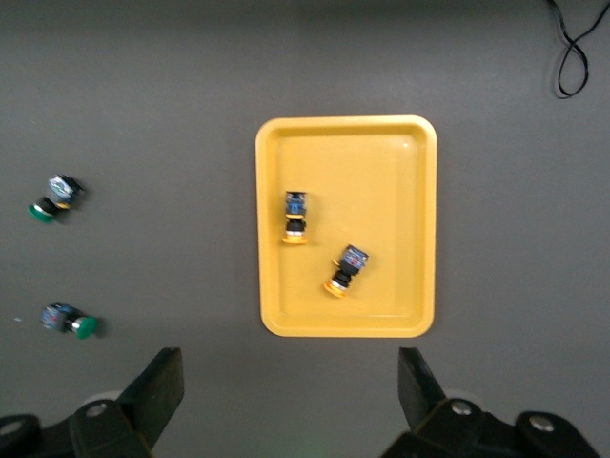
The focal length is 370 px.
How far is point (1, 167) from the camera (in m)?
0.623
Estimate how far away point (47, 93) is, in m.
0.603
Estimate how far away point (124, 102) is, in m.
0.594
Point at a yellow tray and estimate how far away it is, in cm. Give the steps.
Pixel: (365, 169)
Edges: (346, 117), (346, 336)
Size in pixels = 336 − 117 = 219 px
Actual size ≈ 33.2 cm
Distance = focal length × actual size ÷ size in pixels = 370 × 33.2 ÷ 219 = 56.1 cm
